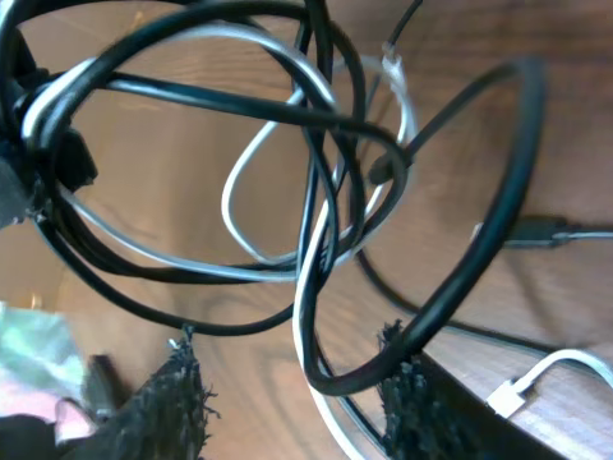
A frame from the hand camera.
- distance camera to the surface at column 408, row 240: 26.6 centimeters
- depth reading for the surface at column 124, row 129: 75.7 centimeters
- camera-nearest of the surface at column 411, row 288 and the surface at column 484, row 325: The surface at column 484, row 325
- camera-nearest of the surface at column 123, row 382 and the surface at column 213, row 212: The surface at column 213, row 212
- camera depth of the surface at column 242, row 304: 37.9 centimeters
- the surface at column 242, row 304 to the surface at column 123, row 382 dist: 28.3 centimeters
